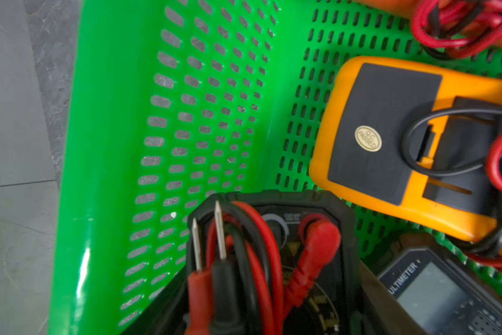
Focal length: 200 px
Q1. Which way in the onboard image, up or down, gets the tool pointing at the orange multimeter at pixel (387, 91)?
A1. Up.

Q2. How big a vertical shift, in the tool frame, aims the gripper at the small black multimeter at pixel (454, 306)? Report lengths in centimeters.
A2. 0.3 cm down.

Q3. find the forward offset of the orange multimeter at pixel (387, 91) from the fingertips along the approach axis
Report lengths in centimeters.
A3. 3.1 cm.

